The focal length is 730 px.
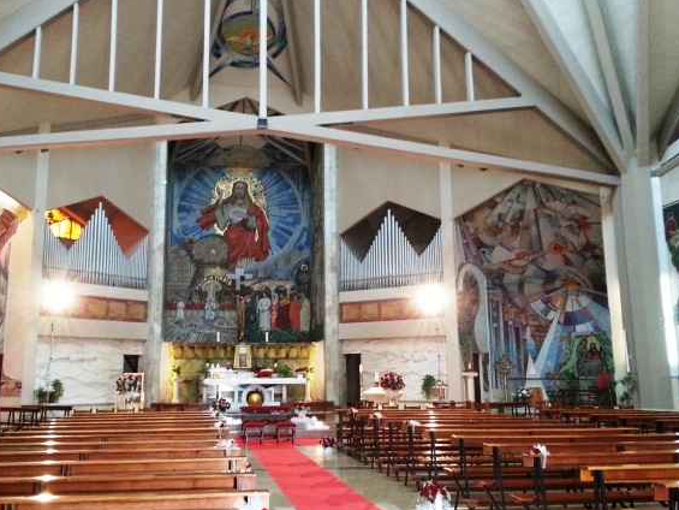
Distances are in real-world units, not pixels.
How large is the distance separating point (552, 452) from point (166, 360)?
662 inches

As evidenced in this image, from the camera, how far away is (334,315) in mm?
19665

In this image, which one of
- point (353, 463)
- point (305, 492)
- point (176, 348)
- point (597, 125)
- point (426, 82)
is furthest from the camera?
point (176, 348)

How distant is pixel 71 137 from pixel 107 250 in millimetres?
7657

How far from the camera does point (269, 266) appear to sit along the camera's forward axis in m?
22.6

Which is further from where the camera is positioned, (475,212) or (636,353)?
(475,212)

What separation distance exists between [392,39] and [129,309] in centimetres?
976

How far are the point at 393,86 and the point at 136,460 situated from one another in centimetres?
1123

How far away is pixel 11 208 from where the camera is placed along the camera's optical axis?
15.9m

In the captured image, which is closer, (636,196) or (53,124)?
(636,196)

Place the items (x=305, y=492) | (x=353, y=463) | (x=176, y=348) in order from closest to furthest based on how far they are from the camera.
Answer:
1. (x=305, y=492)
2. (x=353, y=463)
3. (x=176, y=348)

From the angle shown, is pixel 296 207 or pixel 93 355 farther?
pixel 296 207

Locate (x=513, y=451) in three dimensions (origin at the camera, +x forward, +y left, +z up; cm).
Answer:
(542, -127, -143)

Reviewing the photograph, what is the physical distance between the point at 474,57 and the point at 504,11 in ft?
3.38

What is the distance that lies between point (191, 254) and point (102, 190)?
194 inches

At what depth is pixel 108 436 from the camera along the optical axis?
21.5 ft

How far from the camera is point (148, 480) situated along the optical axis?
3848 millimetres

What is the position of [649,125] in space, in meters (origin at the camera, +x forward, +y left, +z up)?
(11.08, -4.61, 1.93)

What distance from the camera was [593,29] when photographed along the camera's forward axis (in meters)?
10.2

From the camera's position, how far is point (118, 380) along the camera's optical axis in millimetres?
16563

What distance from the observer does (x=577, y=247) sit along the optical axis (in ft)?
51.3

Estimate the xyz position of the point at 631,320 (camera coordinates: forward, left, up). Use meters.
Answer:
(11.48, -4.48, -1.00)

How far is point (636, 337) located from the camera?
11.4 metres
